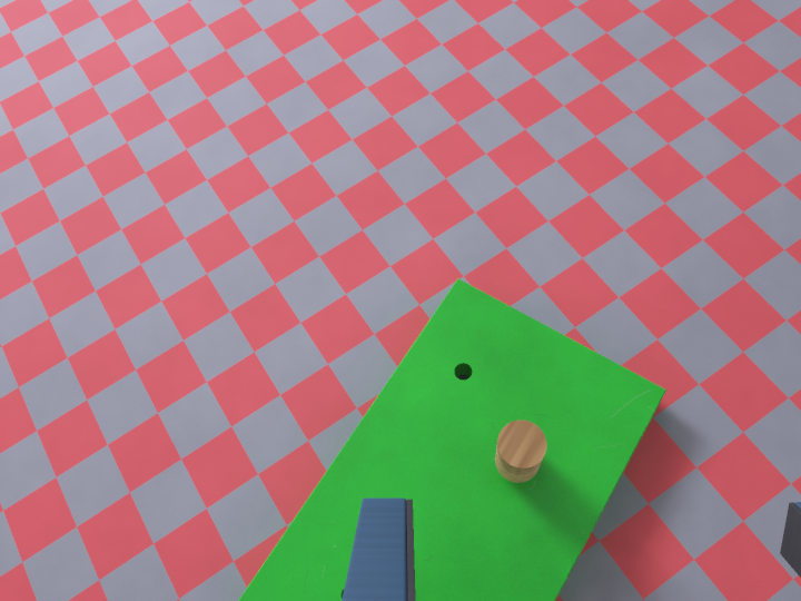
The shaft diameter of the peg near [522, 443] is 19 millimetres.
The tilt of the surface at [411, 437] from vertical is 90°.
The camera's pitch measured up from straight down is 25°.
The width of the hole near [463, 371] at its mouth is 8 millimetres.
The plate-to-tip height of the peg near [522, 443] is 31 millimetres.
